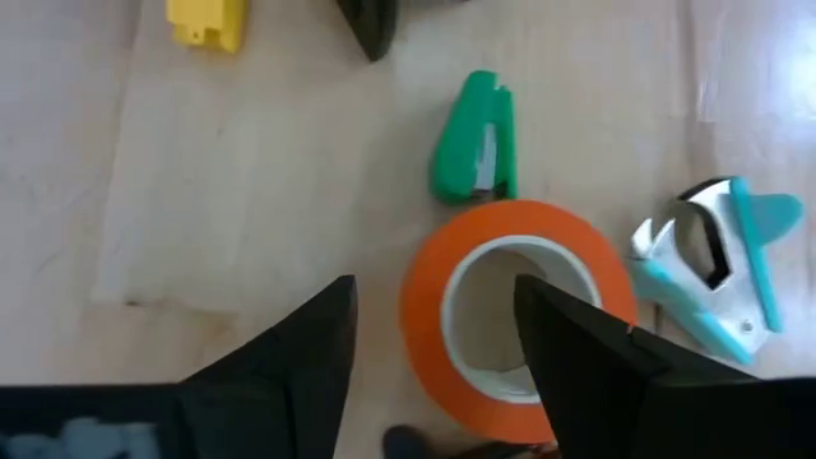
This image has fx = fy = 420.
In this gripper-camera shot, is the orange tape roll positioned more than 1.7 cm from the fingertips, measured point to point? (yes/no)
yes

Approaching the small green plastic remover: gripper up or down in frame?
up

